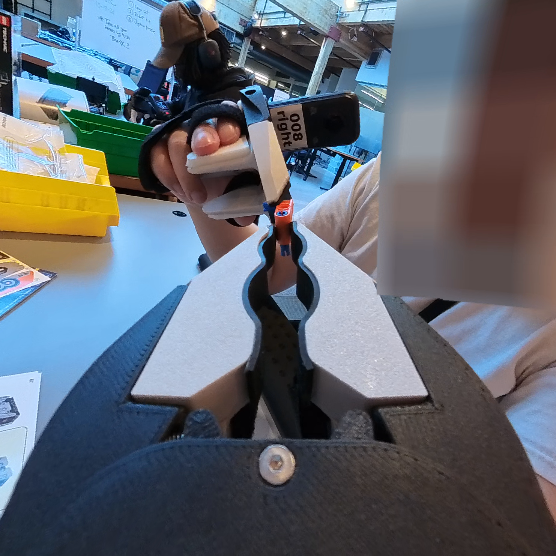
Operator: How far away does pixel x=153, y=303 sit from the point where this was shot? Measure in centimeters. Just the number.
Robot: 45.5
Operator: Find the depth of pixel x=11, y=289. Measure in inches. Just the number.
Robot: 15.2
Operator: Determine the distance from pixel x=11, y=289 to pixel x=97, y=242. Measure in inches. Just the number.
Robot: 6.6
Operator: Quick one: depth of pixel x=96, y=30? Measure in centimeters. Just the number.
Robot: 279.8
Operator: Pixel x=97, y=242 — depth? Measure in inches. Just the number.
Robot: 21.0
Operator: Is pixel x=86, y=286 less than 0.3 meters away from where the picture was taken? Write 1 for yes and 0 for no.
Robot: 0
